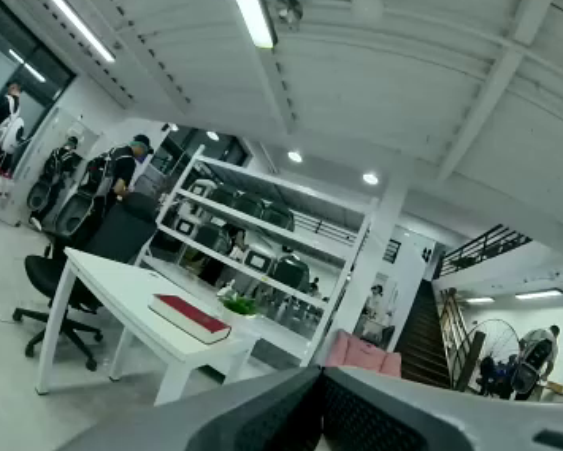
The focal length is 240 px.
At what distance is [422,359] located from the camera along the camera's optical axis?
11.898 feet

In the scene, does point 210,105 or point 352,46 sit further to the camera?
point 210,105

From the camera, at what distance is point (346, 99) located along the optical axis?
2.217 m

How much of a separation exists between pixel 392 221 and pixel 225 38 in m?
2.503

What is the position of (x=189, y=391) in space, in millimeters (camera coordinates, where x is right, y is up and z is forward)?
(-723, -1207, 1512)

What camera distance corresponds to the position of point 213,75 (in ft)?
9.164

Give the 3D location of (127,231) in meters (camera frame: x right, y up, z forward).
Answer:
(-1.089, -0.021, 1.586)

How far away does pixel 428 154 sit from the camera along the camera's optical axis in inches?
88.68

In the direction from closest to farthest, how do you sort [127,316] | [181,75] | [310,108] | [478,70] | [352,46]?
[127,316] → [478,70] → [352,46] → [310,108] → [181,75]

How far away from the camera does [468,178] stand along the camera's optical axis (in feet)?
7.059

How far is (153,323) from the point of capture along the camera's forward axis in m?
0.672

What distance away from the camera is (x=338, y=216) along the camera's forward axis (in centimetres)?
233.4

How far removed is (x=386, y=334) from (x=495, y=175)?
305.3cm

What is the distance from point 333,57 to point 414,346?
191.39 inches

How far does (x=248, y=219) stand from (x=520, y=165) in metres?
2.622

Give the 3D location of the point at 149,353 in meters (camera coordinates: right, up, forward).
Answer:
(-1.138, -1.037, 1.755)

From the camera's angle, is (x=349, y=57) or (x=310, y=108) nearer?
(x=349, y=57)

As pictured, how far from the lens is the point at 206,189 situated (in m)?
2.551

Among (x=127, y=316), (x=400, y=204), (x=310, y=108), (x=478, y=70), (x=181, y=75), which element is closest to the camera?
(x=127, y=316)

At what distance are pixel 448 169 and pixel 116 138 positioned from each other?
571.8 centimetres

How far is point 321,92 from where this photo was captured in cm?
230.3

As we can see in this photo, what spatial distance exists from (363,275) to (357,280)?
0.246 ft

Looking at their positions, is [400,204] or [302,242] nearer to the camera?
[302,242]
